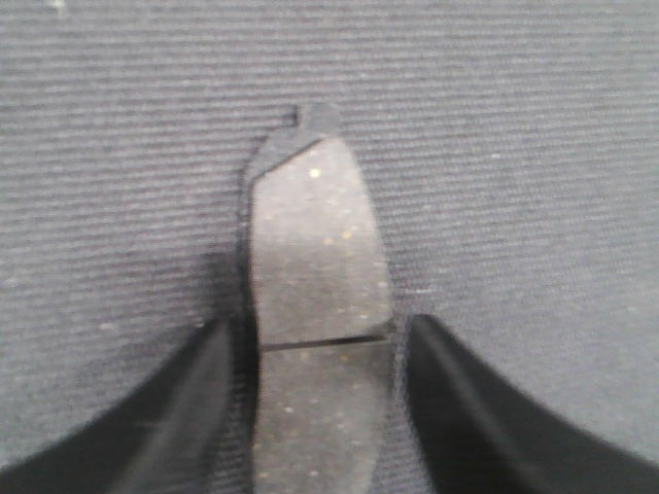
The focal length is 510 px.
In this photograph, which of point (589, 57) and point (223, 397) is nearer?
point (223, 397)

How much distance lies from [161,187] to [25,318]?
41mm

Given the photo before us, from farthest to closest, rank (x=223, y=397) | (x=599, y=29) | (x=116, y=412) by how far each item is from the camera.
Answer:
(x=599, y=29) > (x=223, y=397) > (x=116, y=412)

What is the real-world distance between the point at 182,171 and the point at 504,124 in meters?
0.083

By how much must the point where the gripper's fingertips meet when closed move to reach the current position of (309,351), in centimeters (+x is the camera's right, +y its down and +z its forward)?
(-0.2, -0.1, -0.4)

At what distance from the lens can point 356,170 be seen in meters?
0.116

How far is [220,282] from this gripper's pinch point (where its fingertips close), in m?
0.028

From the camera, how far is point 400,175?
0.129 metres

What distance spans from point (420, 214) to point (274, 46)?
0.181ft

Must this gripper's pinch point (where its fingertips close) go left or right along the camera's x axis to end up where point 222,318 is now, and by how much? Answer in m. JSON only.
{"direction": "left", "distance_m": 0.023}

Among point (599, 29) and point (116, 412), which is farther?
point (599, 29)

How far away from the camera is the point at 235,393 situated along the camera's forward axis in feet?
0.410

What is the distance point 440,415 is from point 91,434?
0.197ft

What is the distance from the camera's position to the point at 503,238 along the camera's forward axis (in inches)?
5.43

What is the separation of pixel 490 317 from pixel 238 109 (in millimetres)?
87

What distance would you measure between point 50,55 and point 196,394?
7.7 cm

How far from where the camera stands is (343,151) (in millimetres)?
115

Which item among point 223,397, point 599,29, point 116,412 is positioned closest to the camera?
point 116,412

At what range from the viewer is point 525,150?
0.136 meters

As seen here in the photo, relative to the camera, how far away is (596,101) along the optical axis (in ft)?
0.458

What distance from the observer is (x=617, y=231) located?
0.477 feet

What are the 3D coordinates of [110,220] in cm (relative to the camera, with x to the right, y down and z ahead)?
(-4.6, -0.1, 11.5)

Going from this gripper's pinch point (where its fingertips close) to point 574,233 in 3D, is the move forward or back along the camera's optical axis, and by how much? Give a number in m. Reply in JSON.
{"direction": "forward", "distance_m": 0.022}

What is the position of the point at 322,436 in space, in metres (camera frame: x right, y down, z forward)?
(0.002, 0.050, 0.120)

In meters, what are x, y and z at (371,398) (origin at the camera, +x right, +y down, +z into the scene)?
(0.013, 0.041, 0.121)

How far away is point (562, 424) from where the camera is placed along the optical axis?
75mm

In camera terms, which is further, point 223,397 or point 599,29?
point 599,29
